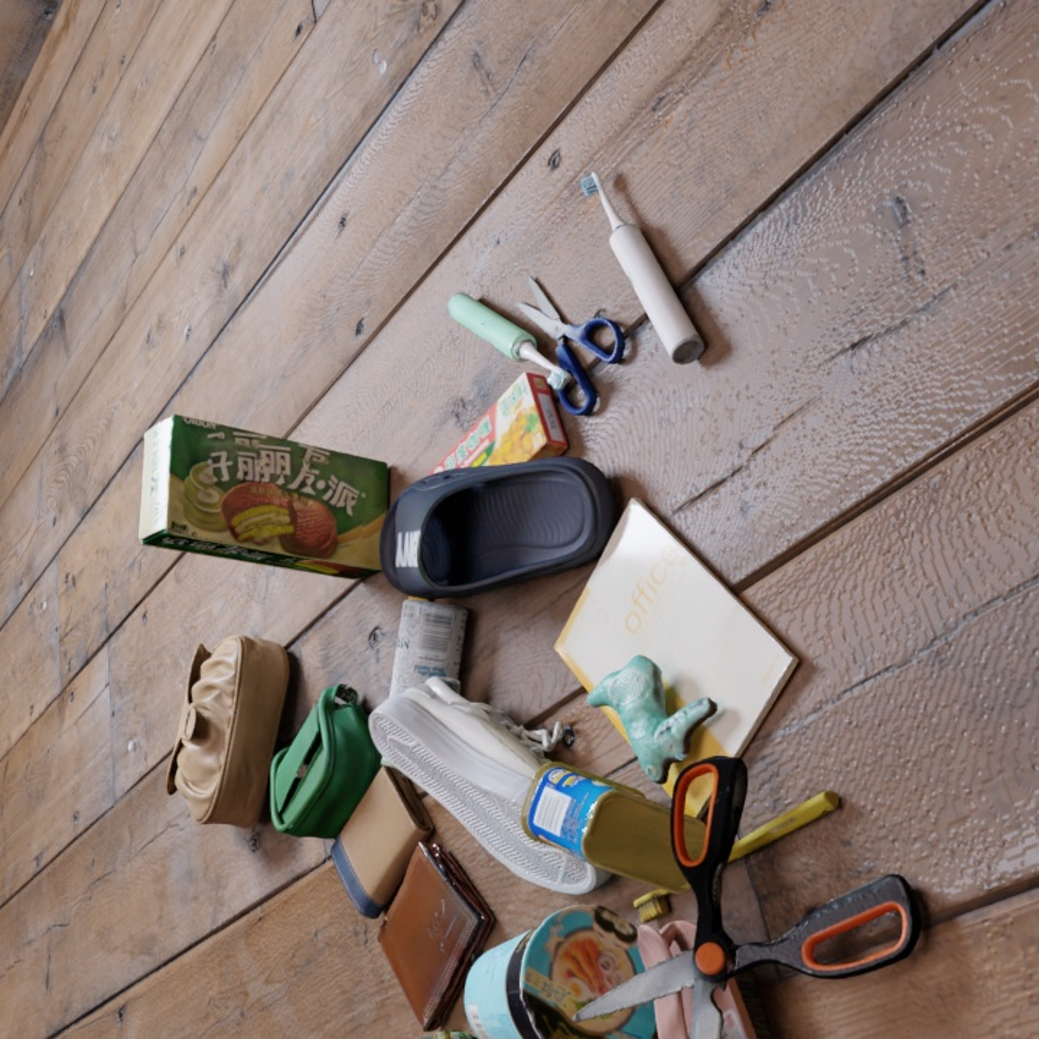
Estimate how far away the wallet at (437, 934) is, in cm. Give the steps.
Opposite edges: (428, 839), (430, 1030)
True size parallel to the image plane ≈ 16.2 cm
Size in the image = √((430 - 428)² + (1030 - 839)²) = 191 px
Focal length ≈ 1320 px
Distance = focal length × true size / size in the image = 1320 × 16.2 / 191 = 112.0 cm
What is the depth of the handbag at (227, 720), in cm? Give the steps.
Opposite edges: (246, 635), (209, 824)
True size parallel to the image plane ≈ 20.8 cm
Size in the image = √((246 - 209)² + (824 - 635)²) = 193 px
Distance = focal length × true size / size in the image = 1320 × 20.8 / 193 = 142.3 cm
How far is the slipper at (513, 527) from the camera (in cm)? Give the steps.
Opposite edges: (380, 542), (618, 514)
True size parallel to the image plane ≈ 19.8 cm
Size in the image = √((618 - 380)² + (542 - 514)²) = 240 px
Distance = focal length × true size / size in the image = 1320 × 19.8 / 240 = 108.9 cm
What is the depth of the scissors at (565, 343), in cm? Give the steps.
Opposite edges: (517, 306), (623, 359)
True size parallel to the image plane ≈ 10.0 cm
Size in the image = √((623 - 517)² + (359 - 306)²) = 119 px
Distance = focal length × true size / size in the image = 1320 × 10.0 / 119 = 110.9 cm
